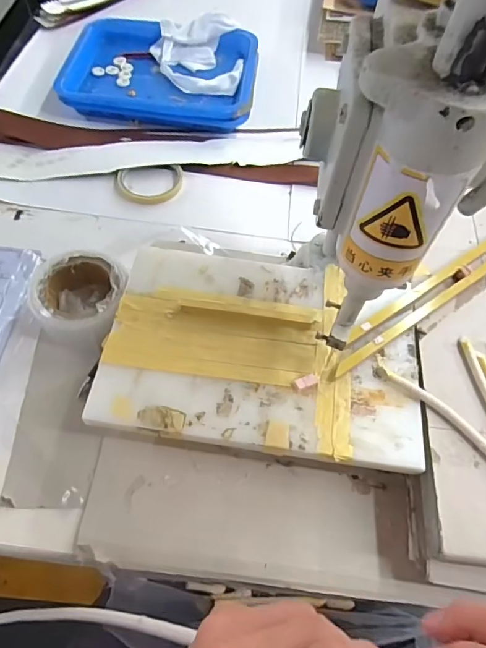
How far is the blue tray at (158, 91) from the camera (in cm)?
70.9
